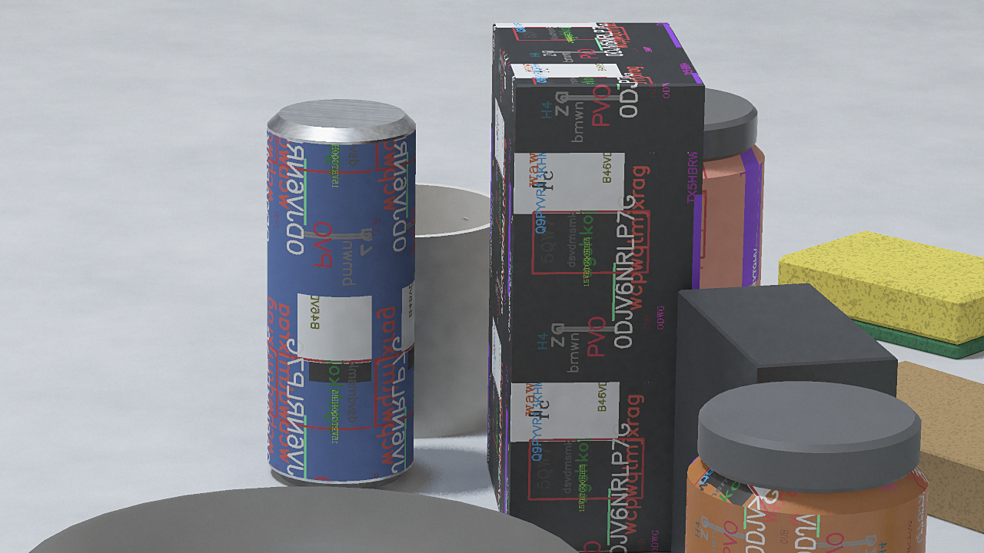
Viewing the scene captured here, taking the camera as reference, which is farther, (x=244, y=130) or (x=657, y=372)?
(x=244, y=130)

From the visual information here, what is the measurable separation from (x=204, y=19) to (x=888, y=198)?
0.514 m

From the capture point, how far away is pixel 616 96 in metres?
1.310

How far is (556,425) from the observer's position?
134.0 cm

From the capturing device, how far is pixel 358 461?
1408 millimetres

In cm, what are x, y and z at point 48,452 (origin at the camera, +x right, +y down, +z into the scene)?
(-16.4, 6.5, 145.3)

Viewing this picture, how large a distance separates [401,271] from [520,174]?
0.330 feet

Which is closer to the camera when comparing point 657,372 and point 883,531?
point 883,531

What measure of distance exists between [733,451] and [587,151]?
0.627 ft

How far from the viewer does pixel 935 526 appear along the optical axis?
4.547ft

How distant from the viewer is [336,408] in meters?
1.402

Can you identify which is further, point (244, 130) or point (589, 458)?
point (244, 130)

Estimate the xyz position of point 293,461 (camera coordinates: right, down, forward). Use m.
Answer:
(-0.071, 0.066, 1.413)

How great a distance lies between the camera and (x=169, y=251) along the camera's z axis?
172.5cm

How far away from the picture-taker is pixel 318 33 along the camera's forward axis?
2.166 m

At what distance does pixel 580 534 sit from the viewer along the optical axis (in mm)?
1351

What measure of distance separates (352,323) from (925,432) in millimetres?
209
